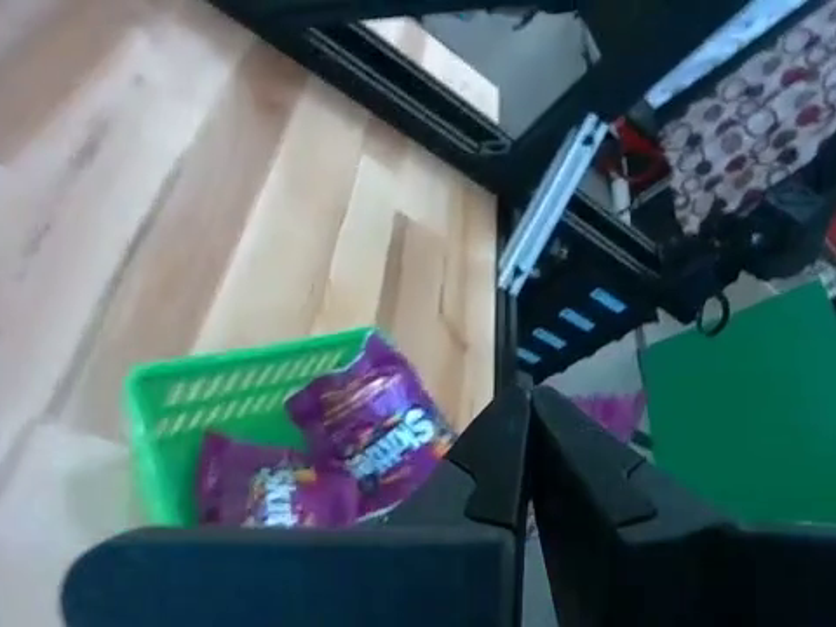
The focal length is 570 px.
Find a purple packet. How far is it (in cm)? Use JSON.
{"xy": [262, 488], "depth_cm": 20.9}
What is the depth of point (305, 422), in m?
0.24
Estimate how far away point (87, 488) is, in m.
0.21
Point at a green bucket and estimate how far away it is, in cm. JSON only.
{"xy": [201, 392], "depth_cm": 21.2}
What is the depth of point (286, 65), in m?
0.40
